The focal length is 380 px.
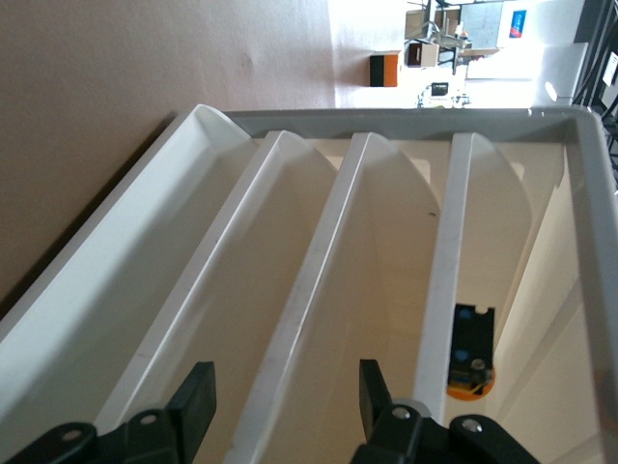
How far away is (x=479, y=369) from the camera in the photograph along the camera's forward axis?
180 millimetres

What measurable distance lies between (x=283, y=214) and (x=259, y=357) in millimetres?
101

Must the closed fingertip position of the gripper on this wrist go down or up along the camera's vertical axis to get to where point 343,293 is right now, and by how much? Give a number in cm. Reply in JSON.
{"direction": "up", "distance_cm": 2.6}

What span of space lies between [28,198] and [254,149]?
0.151 m

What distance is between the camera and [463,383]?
0.188 m

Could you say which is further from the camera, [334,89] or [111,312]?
[334,89]

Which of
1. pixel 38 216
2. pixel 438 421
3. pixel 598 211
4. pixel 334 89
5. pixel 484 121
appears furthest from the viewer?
pixel 334 89

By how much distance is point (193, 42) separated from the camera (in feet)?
0.998

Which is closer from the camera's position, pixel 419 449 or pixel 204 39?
pixel 419 449

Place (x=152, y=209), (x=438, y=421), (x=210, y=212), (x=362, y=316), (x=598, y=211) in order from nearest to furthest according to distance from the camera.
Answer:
(x=438, y=421), (x=598, y=211), (x=152, y=209), (x=362, y=316), (x=210, y=212)

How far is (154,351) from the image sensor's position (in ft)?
0.601

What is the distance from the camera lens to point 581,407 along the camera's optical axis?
16.0cm

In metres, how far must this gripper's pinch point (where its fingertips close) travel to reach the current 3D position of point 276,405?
0.013

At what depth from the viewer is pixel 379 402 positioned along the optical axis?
0.122m

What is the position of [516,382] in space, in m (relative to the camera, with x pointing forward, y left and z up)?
(0.303, -0.167, -0.119)

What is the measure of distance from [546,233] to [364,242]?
124 millimetres

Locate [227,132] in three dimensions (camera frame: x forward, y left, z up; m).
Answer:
(0.291, 0.066, 0.080)

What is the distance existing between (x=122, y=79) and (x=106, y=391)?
0.660 ft

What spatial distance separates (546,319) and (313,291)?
152 mm

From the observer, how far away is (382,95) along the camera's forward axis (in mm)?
980

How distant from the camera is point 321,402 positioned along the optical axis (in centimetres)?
20.7

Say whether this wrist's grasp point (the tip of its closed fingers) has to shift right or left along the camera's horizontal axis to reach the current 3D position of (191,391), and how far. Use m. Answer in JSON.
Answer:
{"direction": "left", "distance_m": 0.033}

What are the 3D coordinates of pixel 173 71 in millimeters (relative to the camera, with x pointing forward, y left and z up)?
(287, 107, 128)

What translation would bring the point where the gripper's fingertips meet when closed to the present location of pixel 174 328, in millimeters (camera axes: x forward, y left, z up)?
(29, 61, 15)

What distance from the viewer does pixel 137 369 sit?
0.585 ft

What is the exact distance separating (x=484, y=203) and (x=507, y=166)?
0.032 metres

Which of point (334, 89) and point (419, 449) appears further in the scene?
point (334, 89)
